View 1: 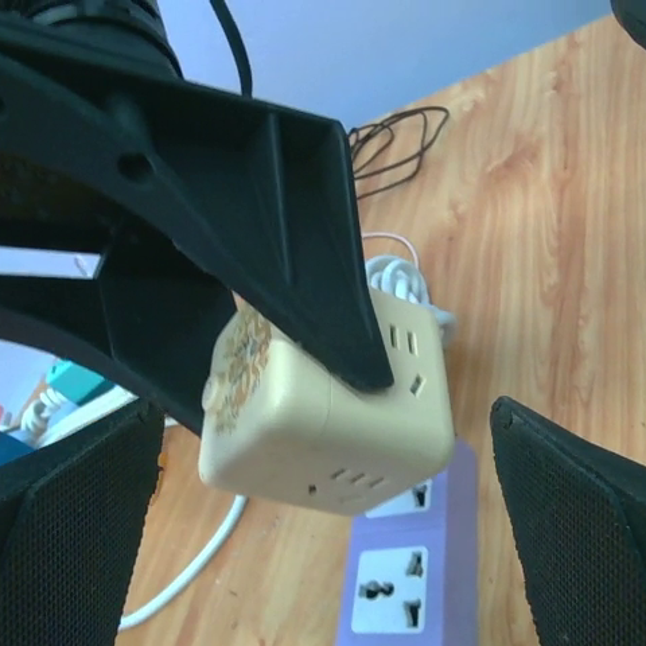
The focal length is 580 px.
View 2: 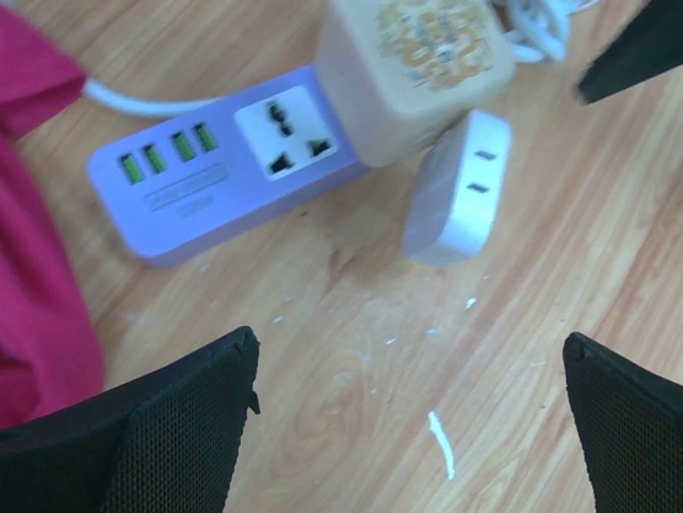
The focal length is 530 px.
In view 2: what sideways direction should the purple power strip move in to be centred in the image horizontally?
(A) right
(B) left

A

